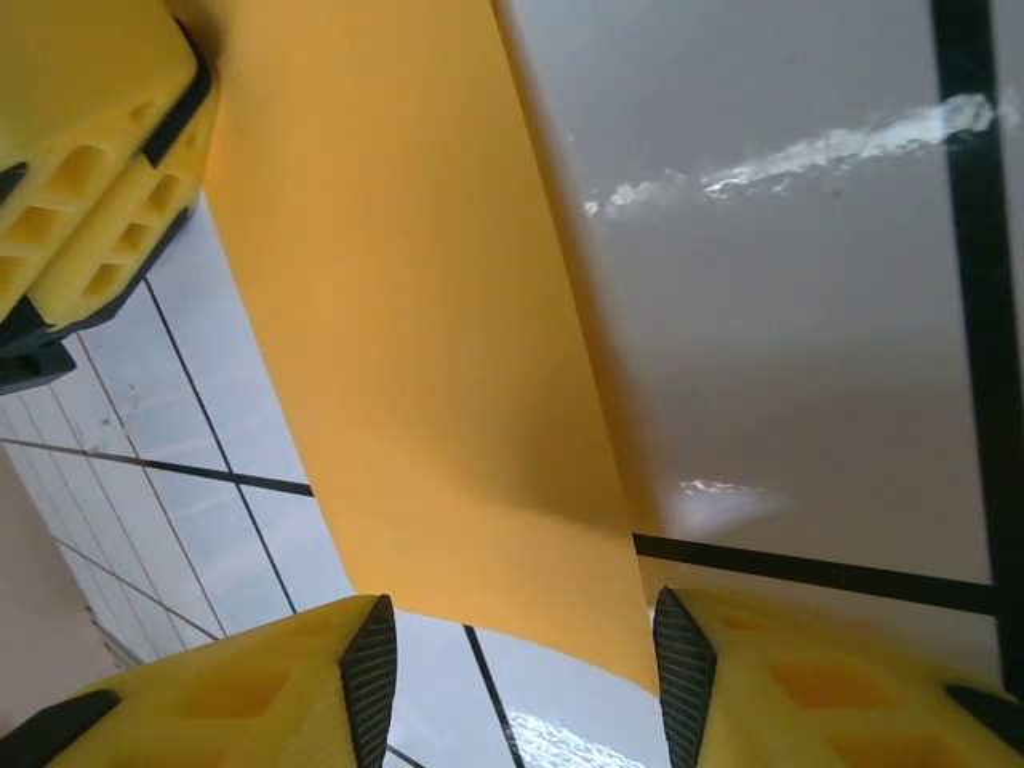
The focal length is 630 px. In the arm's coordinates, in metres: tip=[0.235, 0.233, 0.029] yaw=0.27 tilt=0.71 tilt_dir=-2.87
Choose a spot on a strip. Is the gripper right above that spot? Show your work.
Strip: pixel (930, 591)
Where the gripper would land: (598, 556)
Gap right in the image ≈ 0.044 m
Gap up in the image ≈ 0.018 m, after correcting for the viewing angle (in raw pixels, the point is below the landing spot)
Image right, in the arm's axes = (cos(yaw), sin(yaw)) = (cos(0.27), sin(0.27)) = (0.964, 0.267)
Image up, in the arm's axes = (-sin(yaw), cos(yaw)) = (-0.267, 0.964)
Move = gap right * image right + gap up * image up = 0.044 * (0.964, 0.267) + 0.018 * (-0.267, 0.964) = (0.038, 0.029) m
Target = tip + move = (0.235, 0.233) + (0.038, 0.029) = (0.273, 0.262) m
Length of the move = sqrt(0.038^2 + 0.029^2) = 0.048 m
Lined up (within 0.02 m)? 0.048 >= 0.02, so no
